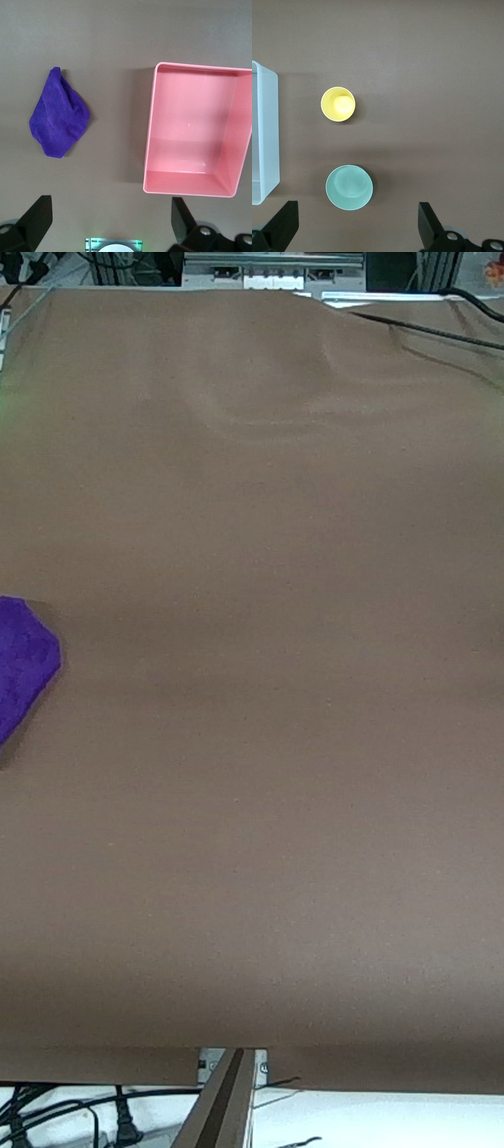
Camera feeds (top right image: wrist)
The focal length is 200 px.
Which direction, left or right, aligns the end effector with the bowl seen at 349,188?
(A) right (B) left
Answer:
B
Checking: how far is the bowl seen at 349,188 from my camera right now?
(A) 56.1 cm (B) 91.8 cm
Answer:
A
